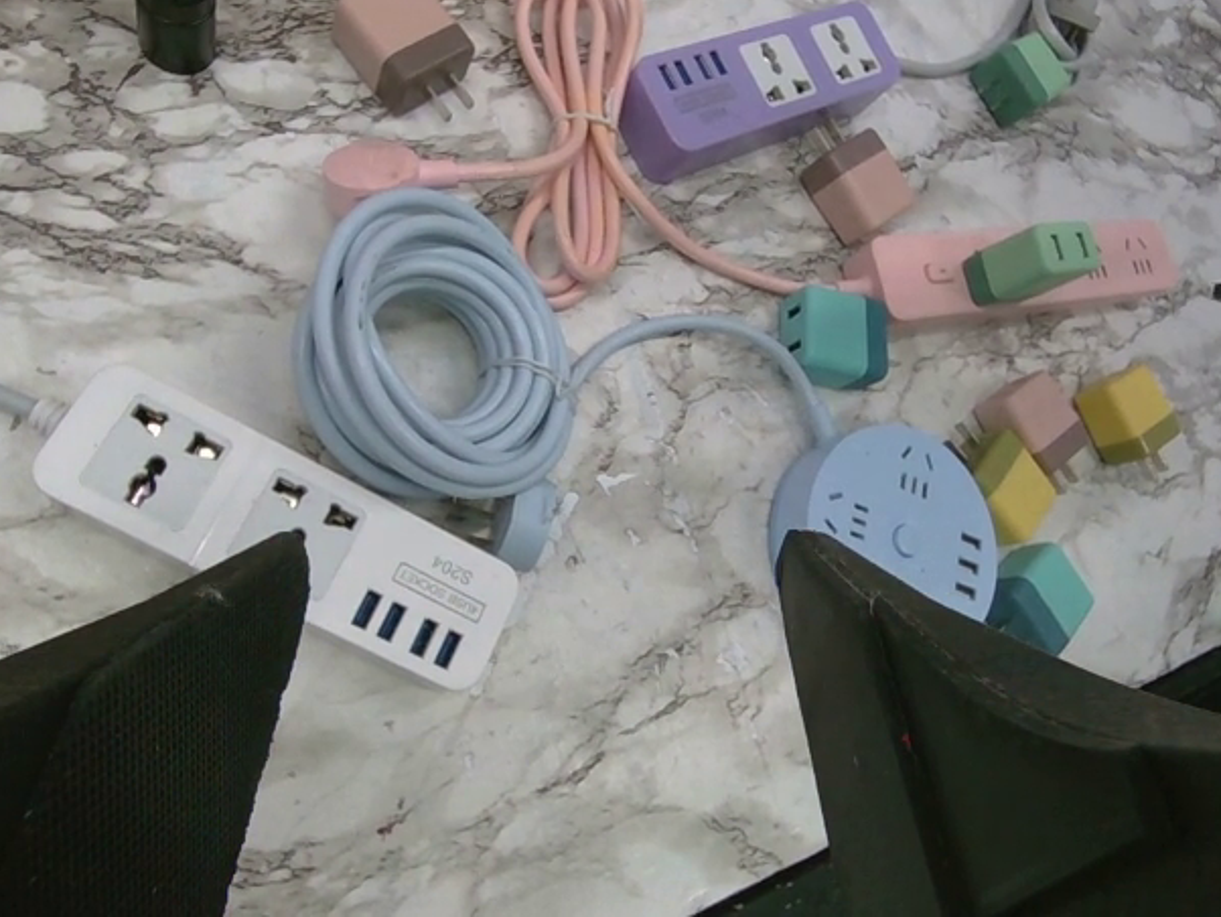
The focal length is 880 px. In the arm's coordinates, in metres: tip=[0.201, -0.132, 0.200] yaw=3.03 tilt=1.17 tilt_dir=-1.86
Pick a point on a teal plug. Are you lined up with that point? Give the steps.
Teal plug: pixel (832, 319)
Spot straight below the gripper: (379, 612)
Gap right in the image ≈ 0.201 m
Gap up in the image ≈ 0.137 m
Image right, in the arm's axes = (cos(yaw), sin(yaw)) = (cos(3.03), sin(3.03)) = (-0.994, 0.111)
Image up, in the arm's axes = (-sin(yaw), cos(yaw)) = (-0.111, -0.994)
Move = gap right · image right + gap up · image up = 0.201 · (-0.994, 0.111) + 0.137 · (-0.111, -0.994) = (-0.215, -0.114) m
Target = tip + move = (0.201, -0.132) + (-0.215, -0.114) = (-0.014, -0.246) m
Length of the move = √((-0.215)² + (-0.114)²) = 0.243 m
Lined up (within 0.02 m)? 0.243 ≥ 0.02, so no
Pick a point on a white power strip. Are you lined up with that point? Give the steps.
White power strip: pixel (151, 461)
Spot straight below the gripper: (379, 612)
Gap right in the image ≈ -0.076 m
Gap up in the image ≈ 0.046 m
Image right, in the arm's axes = (cos(yaw), sin(yaw)) = (cos(3.03), sin(3.03)) = (-0.994, 0.111)
Image up, in the arm's axes = (-sin(yaw), cos(yaw)) = (-0.111, -0.994)
Move = gap right · image right + gap up · image up = -0.076 · (-0.994, 0.111) + 0.046 · (-0.111, -0.994) = (0.070, -0.054) m
Target = tip + move = (0.201, -0.132) + (0.070, -0.054) = (0.271, -0.186) m
Length of the move = √(0.070² + (-0.054)²) = 0.088 m
Lined up (within 0.02 m)? 0.088 ≥ 0.02, so no
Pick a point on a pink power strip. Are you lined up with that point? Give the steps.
Pink power strip: pixel (909, 262)
Spot straight below the gripper: (379, 612)
Gap right in the image ≈ 0.250 m
Gap up in the image ≈ 0.174 m
Image right, in the arm's axes = (cos(yaw), sin(yaw)) = (cos(3.03), sin(3.03)) = (-0.994, 0.111)
Image up, in the arm's axes = (-sin(yaw), cos(yaw)) = (-0.111, -0.994)
Move = gap right · image right + gap up · image up = 0.250 · (-0.994, 0.111) + 0.174 · (-0.111, -0.994) = (-0.268, -0.145) m
Target = tip + move = (0.201, -0.132) + (-0.268, -0.145) = (-0.067, -0.277) m
Length of the move = √((-0.268)² + (-0.145)²) = 0.305 m
Lined up (within 0.02 m)? 0.305 ≥ 0.02, so no
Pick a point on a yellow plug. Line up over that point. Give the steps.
Yellow plug: pixel (1124, 408)
Spot straight below the gripper: (379, 612)
Gap right in the image ≈ 0.396 m
Gap up in the image ≈ 0.116 m
Image right, in the arm's axes = (cos(yaw), sin(yaw)) = (cos(3.03), sin(3.03)) = (-0.994, 0.111)
Image up, in the arm's axes = (-sin(yaw), cos(yaw)) = (-0.111, -0.994)
Move = gap right · image right + gap up · image up = 0.396 · (-0.994, 0.111) + 0.116 · (-0.111, -0.994) = (-0.407, -0.071) m
Target = tip + move = (0.201, -0.132) + (-0.407, -0.071) = (-0.206, -0.203) m
Length of the move = √((-0.407)² + (-0.071)²) = 0.413 m
Lined up to begin with (within 0.02 m)? 0.413 ≥ 0.02, so no
